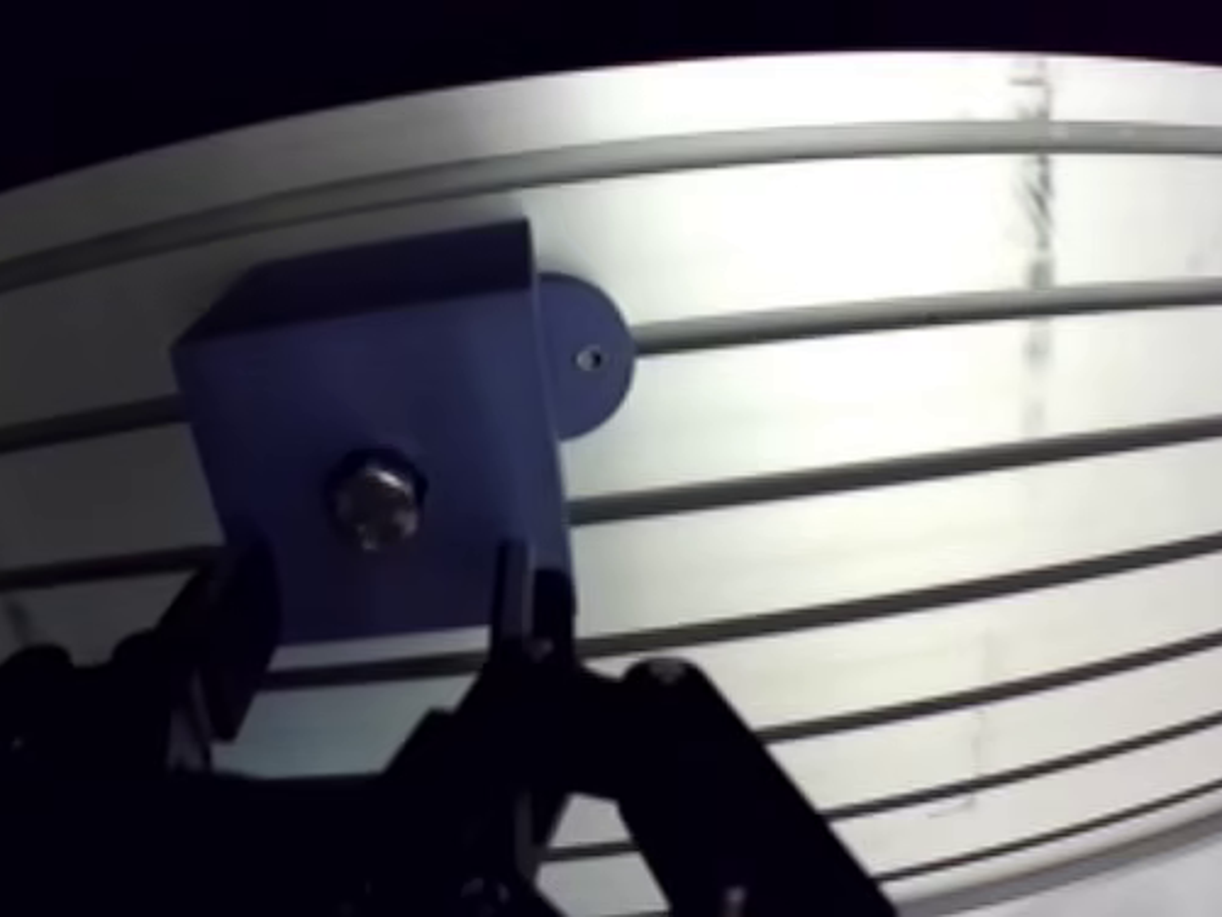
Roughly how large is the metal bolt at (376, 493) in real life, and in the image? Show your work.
True size ≈ 1.9 cm
Edges: (376, 457), (376, 549)
Apparent size = 549 - 457 = 92 px
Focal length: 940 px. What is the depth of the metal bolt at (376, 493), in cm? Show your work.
Distance = focal length · true size / apparent size = 940 · 1.9 / 92 = 19.4 cm
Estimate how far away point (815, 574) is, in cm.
28.7
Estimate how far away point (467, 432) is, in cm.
18.6
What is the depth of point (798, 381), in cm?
25.7
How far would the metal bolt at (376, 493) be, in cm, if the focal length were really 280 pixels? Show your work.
Distance = focal length · true size / apparent size = 280 · 1.9 / 92 = 5.8 cm
